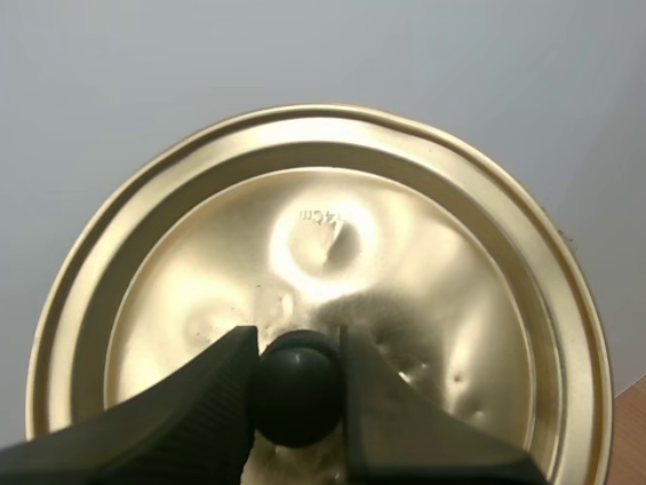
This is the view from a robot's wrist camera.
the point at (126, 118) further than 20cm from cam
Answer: yep
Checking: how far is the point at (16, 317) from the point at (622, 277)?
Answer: 54.9cm
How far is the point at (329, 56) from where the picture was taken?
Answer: 28.3cm
